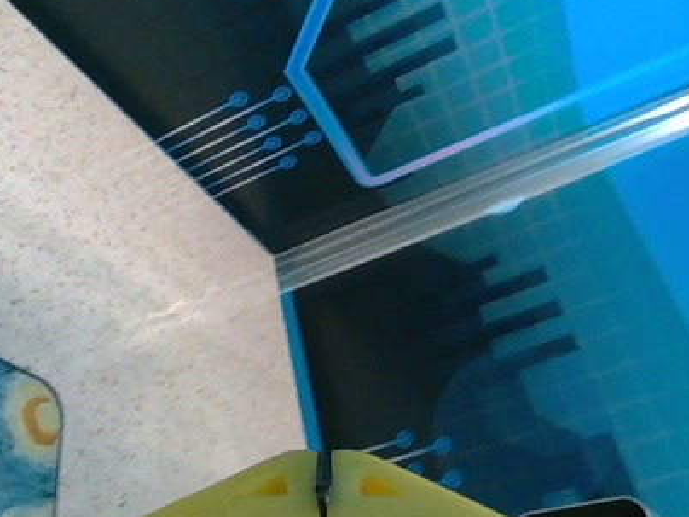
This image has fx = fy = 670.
Q1. Is the point at (77, 92) less than 20 centimetres away from where the picture was taken? (yes/no)
A1. No.

Q2. What distance is the point at (46, 395) from the camera at, in cm? Use a full sentence.
A2. The point at (46, 395) sits 26.0 centimetres from the camera.

Q3. Distance between the point at (77, 92) and the point at (399, 251) please
In cm, please. Reply in plain English.
A3. Straight-line distance, the point at (77, 92) to the point at (399, 251): 45.5 centimetres.

Q4. What's the camera depth reading for the point at (399, 251), in cm? Use a full sentence.
A4. Looking through the camera, the point at (399, 251) is about 85.5 centimetres away.

Q5. what's the gap in depth from the point at (357, 17) to the point at (529, 328)
In cm, please. Use a full sentence.
A5. The difference in camera distance, the point at (529, 328) minus the point at (357, 17), is 15.4 centimetres.

Q6. If I'm looking through this camera, how far away is the point at (536, 125), in cm? Use a full sentence.
A6. From the viewpoint of this photo, the point at (536, 125) is 77.5 centimetres away.

Q7. Say the depth of the point at (198, 195). In cm, please. Use a full sentence.
A7. Along the camera's viewing axis, the point at (198, 195) is 68.3 centimetres out.

